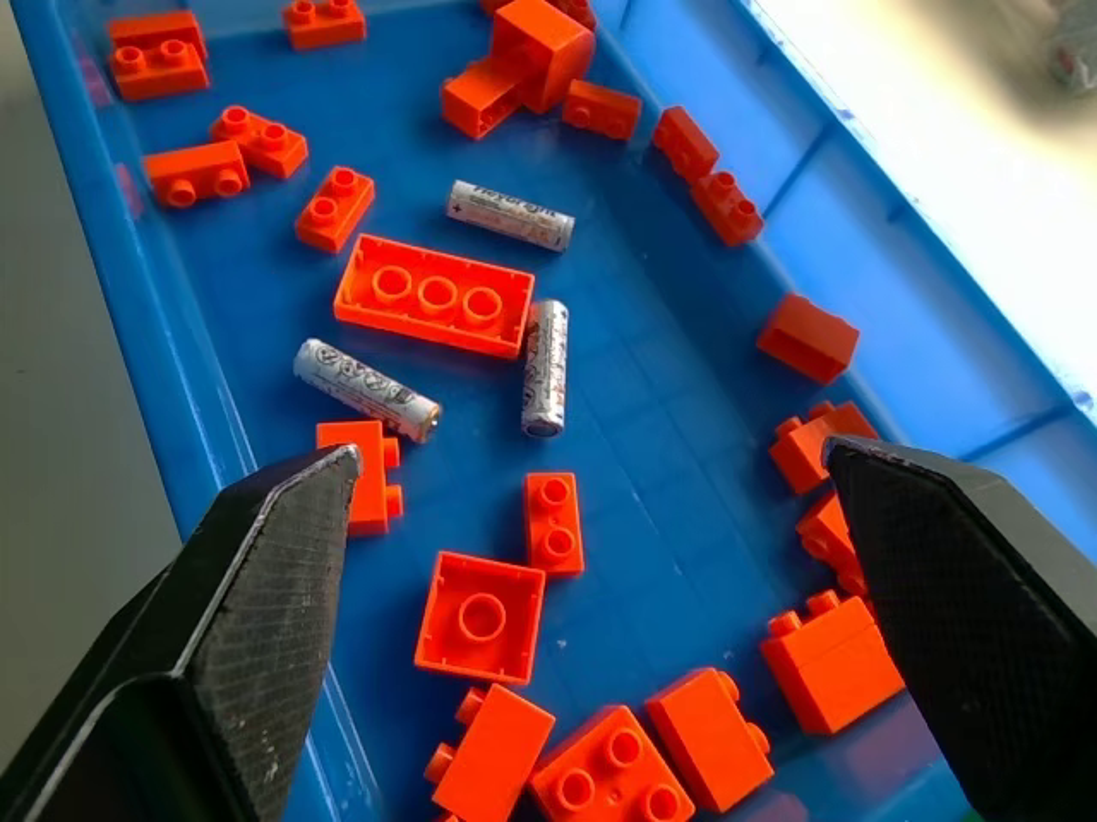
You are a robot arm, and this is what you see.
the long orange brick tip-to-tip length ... 5.7cm
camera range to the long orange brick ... 21.2cm
